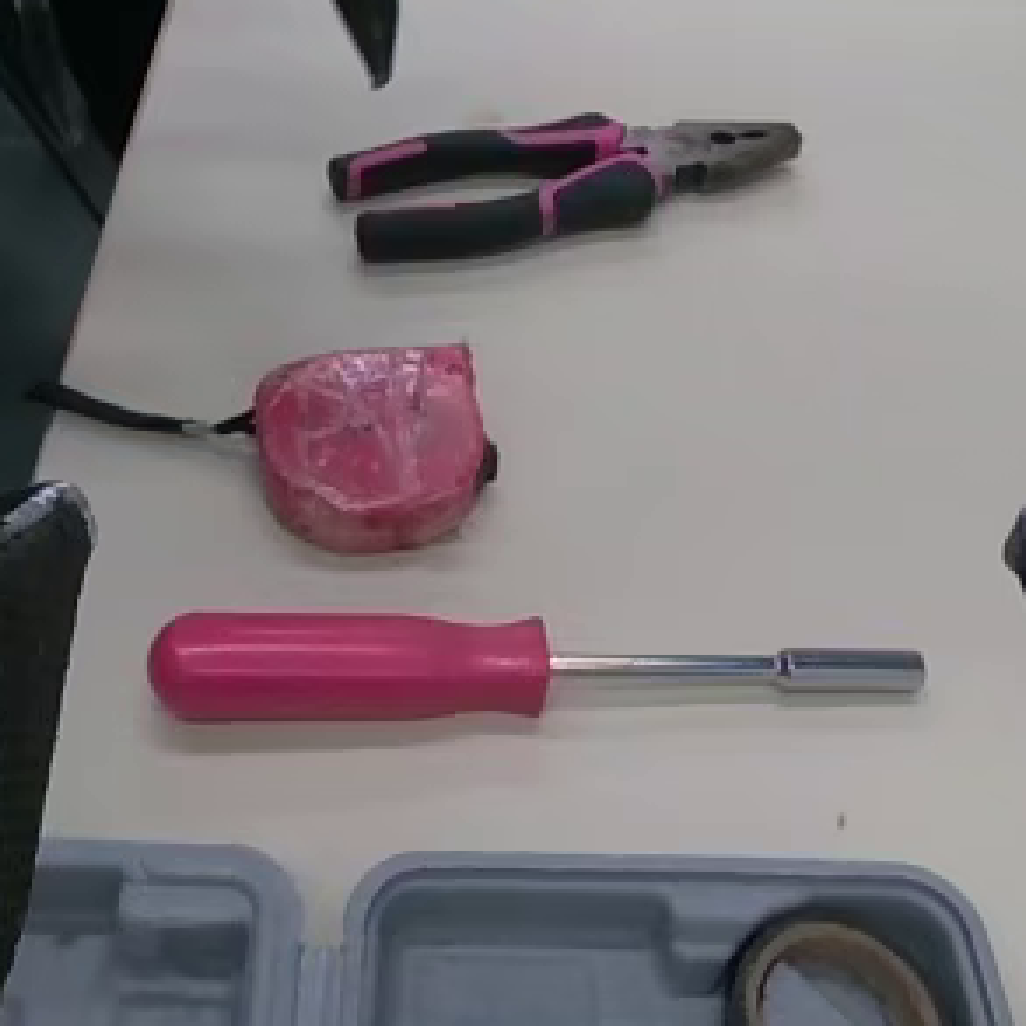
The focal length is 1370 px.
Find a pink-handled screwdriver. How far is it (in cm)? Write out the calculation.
Position in the image: (225, 667)
Edges: (148, 667), (922, 667)
Size in the image = 922 − 148 = 774 px
True size ≈ 17.2 cm
Depth = focal length × true size / size in the image = 1370 × 17.2 / 774 = 30.4 cm
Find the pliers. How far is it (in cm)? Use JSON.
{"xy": [607, 169], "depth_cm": 42.7}
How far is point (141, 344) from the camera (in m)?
0.389
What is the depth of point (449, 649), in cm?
29.8
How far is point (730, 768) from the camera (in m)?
0.297
